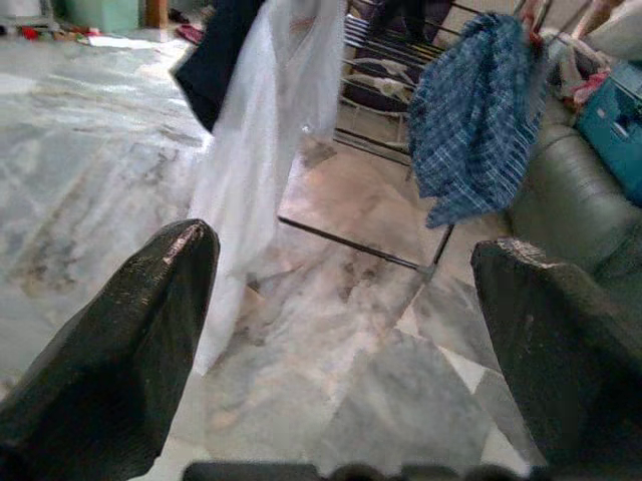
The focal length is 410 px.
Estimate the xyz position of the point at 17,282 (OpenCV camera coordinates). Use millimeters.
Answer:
(-692, 104, 920)

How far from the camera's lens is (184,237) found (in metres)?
0.083

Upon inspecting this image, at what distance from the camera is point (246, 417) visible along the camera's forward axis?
0.825m

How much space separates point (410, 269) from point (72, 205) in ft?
3.336

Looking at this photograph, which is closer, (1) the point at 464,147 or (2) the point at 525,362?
(2) the point at 525,362

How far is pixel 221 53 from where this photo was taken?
45.0 cm

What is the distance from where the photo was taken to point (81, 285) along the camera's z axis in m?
0.955

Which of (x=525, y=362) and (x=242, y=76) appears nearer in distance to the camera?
(x=525, y=362)

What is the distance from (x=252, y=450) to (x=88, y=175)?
958mm

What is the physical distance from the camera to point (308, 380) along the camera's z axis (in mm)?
920

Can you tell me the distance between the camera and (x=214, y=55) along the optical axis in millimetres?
448

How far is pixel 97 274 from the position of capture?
98.7cm

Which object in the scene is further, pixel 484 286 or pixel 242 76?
pixel 242 76

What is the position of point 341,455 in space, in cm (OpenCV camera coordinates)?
(4.1, 44.4, 81.7)

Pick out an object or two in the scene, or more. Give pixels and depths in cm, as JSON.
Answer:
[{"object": "blue checked cloth", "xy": [471, 111], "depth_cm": 58.9}, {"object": "white garment", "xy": [266, 131], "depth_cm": 50.8}]

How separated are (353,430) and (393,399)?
0.434ft

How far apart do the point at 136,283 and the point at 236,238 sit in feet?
1.723

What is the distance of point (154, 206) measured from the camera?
1212 mm
